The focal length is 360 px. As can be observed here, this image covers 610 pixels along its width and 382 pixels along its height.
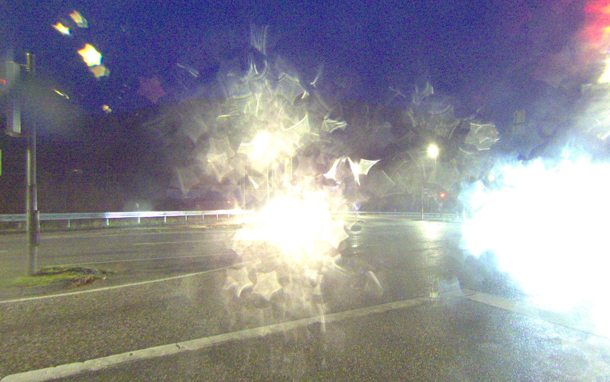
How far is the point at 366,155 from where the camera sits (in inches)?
986

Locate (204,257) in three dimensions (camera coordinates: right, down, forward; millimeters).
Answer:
(-2330, 1492, 8372)

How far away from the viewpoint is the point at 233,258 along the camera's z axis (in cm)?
835

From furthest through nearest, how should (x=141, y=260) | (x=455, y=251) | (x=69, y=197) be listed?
(x=69, y=197) → (x=455, y=251) → (x=141, y=260)

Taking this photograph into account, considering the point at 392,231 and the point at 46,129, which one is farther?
the point at 392,231

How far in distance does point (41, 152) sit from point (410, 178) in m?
32.2

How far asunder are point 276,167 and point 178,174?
5659 cm

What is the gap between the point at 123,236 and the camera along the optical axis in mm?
12138

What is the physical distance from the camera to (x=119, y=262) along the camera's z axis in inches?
302

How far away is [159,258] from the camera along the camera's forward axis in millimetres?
8223

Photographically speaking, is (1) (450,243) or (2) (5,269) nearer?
(2) (5,269)

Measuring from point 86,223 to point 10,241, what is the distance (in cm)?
815

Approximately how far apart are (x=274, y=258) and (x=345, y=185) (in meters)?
17.5

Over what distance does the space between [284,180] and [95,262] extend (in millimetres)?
12118

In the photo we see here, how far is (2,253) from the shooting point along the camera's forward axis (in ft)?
28.0

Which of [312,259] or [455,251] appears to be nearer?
[312,259]

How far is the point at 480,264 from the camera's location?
8.13 metres

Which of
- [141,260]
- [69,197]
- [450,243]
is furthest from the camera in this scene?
[69,197]

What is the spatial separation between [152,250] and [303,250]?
3928 mm

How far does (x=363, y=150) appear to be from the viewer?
992 inches

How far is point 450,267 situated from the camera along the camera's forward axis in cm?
773

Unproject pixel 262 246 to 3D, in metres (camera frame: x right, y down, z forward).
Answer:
(-1.18, 1.51, 10.16)

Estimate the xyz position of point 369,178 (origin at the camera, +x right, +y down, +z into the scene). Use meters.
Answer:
(4.52, -0.83, 25.18)
